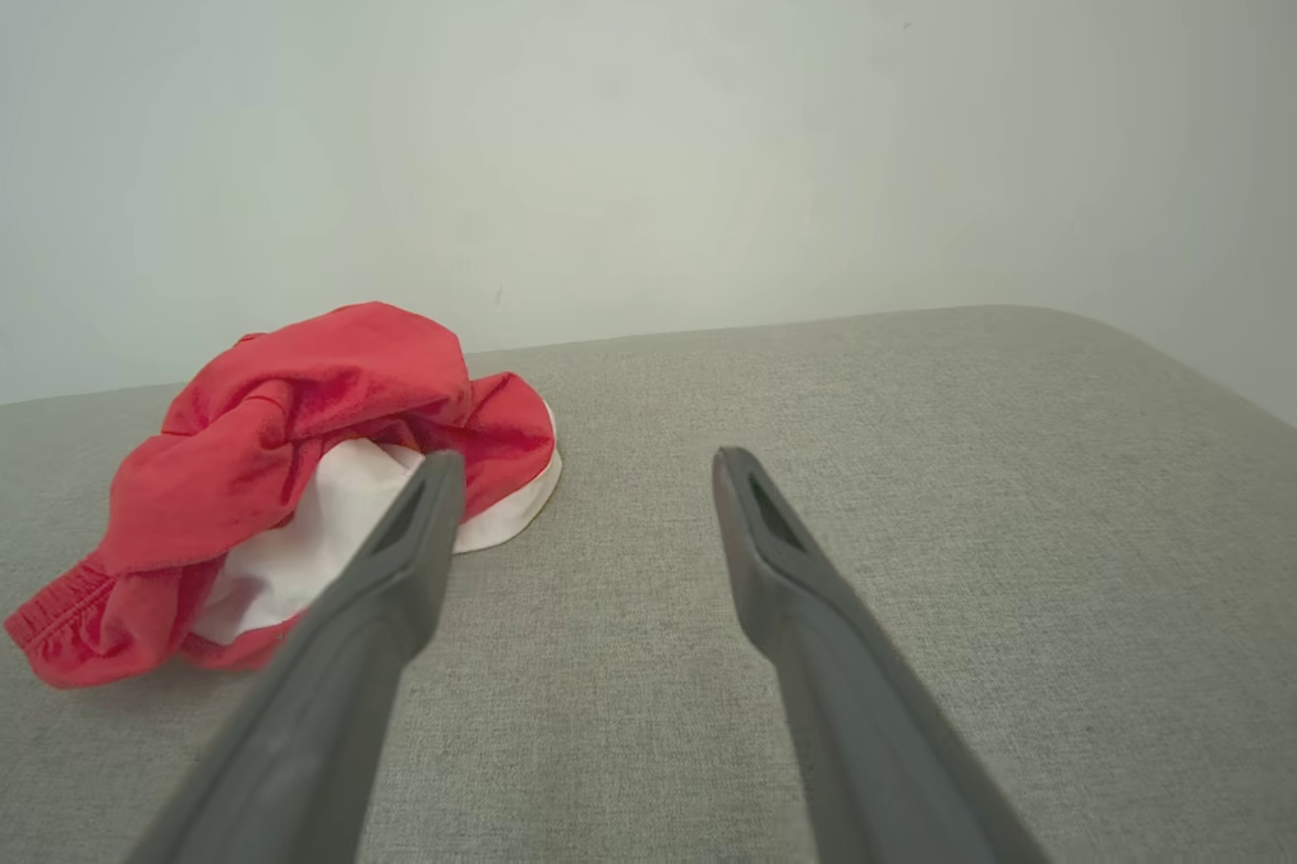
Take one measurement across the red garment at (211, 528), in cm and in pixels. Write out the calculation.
True size ≈ 19.0 cm
Endpoints: (26, 654), (462, 359)
Size in the image = √((462 - 26)² + (654 - 359)²) = 526 px
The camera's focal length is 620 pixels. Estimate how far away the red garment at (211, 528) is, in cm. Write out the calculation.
Distance from the camera = focal length · true size / size in the image = 620 · 19.0 / 526 = 22.4 cm
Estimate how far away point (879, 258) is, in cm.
60.9
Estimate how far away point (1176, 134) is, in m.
0.544
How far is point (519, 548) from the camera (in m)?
0.273
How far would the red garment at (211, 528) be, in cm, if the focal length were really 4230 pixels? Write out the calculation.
Distance from the camera = focal length · true size / size in the image = 4230 · 19.0 / 526 = 152.8 cm
